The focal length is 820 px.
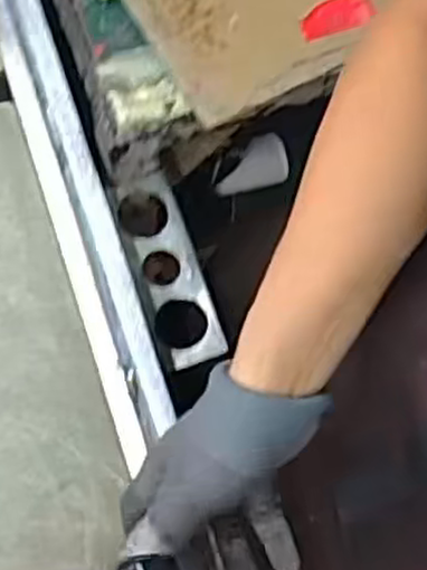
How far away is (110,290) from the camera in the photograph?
0.554 m

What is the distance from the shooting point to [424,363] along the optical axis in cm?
42.4

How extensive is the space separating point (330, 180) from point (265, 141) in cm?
53.4

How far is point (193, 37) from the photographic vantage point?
586 millimetres

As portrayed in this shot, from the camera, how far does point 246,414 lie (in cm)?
40.2

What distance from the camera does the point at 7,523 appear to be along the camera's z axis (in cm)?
51.1

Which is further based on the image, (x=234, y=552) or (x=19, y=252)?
(x=19, y=252)

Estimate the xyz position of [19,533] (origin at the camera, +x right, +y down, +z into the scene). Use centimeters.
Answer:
(-11.9, 15.1, 51.0)

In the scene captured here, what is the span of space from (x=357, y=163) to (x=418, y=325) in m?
0.090

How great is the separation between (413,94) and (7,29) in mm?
330

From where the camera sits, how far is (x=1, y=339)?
536mm

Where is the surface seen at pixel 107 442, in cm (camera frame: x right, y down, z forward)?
(-6.8, 9.9, 52.9)

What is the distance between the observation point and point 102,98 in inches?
22.48

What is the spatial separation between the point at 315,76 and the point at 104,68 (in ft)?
0.505

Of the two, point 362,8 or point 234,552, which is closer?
point 234,552

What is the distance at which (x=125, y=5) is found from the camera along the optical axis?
0.580 m

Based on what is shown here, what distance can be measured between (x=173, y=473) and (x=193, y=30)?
0.328 m

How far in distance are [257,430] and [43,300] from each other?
0.206 m

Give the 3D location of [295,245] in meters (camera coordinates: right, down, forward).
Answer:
(0.042, -0.021, 0.422)

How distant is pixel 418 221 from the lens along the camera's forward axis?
0.422m
